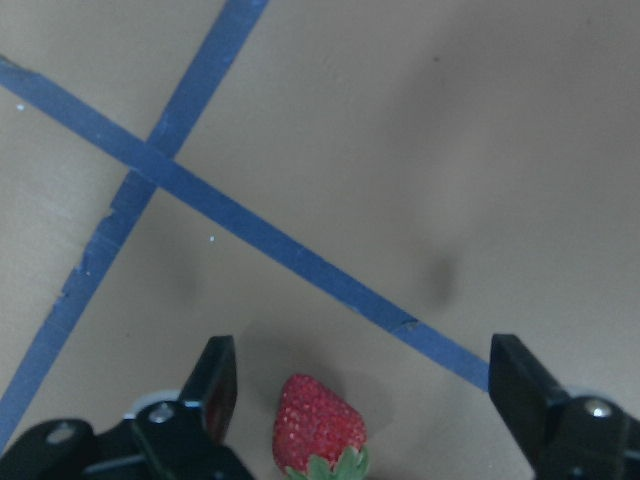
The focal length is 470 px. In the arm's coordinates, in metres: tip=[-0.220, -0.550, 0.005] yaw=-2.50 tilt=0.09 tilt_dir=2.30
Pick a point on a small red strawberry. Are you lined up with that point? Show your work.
Small red strawberry: at (318, 430)
Where the gripper would land: (360, 342)
Gap right in the picture ≈ -0.014 m
Gap up in the picture ≈ -0.019 m
Picture right, in the arm's axes = (cos(yaw), sin(yaw)) = (cos(-2.50), sin(-2.50)) = (-0.801, -0.598)
Picture up, in the arm's axes = (-sin(yaw), cos(yaw)) = (0.598, -0.801)
Move = gap right · picture right + gap up · picture up = -0.014 · (-0.801, -0.598) + (-0.019) · (0.598, -0.801) = (0.000, 0.024) m
Target = tip + move = (-0.220, -0.550) + (0.000, 0.024) = (-0.220, -0.526) m
Distance to move = √(0.000² + 0.024²) = 0.024 m
Lined up (within 0.02 m)? 0.024 ≥ 0.02, so no
